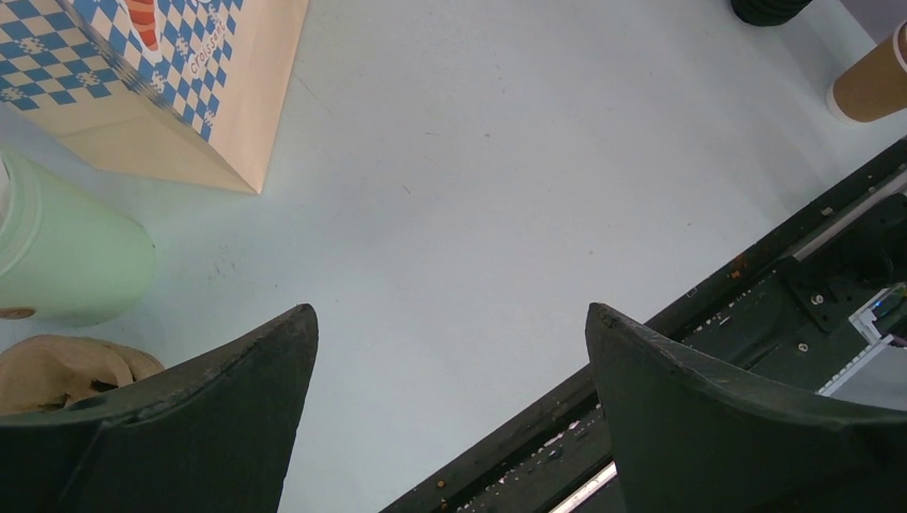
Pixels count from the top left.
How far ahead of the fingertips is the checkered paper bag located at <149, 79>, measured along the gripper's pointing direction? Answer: About 6.7 inches
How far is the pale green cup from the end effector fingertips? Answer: About 12.1 inches
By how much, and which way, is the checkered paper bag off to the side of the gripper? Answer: Left by 7.0 inches
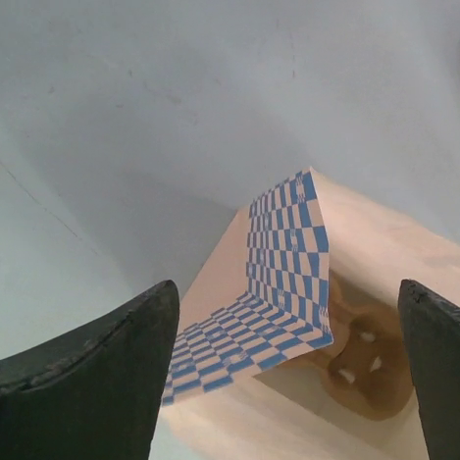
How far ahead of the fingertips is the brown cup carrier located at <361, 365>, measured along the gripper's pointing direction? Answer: About 4.1 inches
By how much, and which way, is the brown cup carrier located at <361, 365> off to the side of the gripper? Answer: Right by 3.1 inches
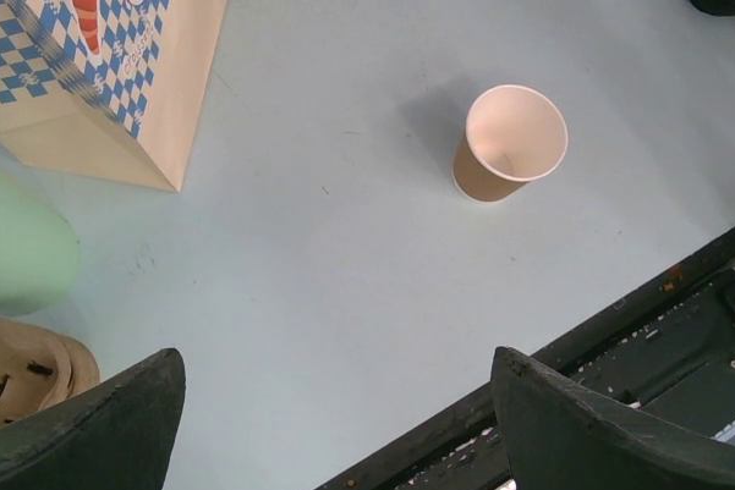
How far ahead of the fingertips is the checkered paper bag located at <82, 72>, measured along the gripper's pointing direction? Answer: About 9.1 inches
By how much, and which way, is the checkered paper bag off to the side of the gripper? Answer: Left by 6.3 inches
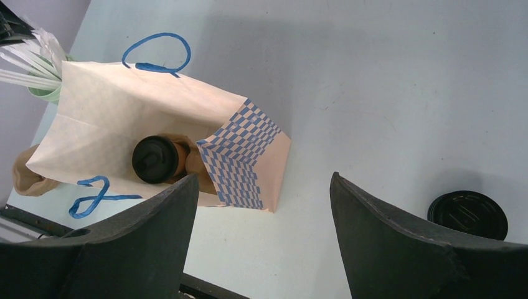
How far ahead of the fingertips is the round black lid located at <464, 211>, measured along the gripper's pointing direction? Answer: About 4.0 inches
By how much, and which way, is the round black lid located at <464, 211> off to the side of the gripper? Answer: Right by 12.2 inches
